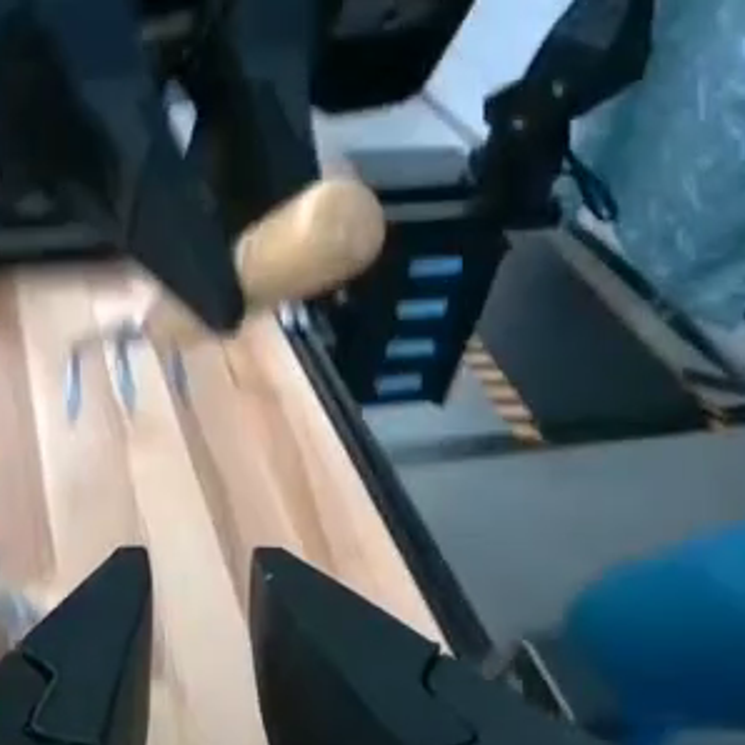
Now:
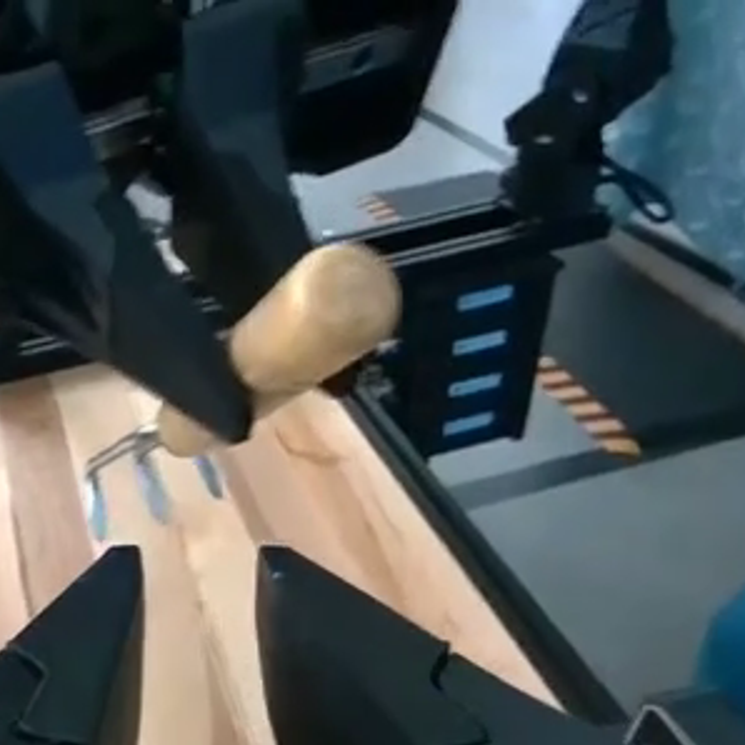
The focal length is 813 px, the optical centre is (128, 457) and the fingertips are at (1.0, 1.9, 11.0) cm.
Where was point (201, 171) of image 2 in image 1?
[231, 91]
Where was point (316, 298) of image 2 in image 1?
[319, 220]
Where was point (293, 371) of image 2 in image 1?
[287, 282]
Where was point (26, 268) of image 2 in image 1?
[60, 153]
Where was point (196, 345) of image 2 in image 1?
[202, 247]
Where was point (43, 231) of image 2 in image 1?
[85, 120]
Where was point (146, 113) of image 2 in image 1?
[191, 27]
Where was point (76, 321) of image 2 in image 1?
[98, 209]
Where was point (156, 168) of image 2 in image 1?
[188, 83]
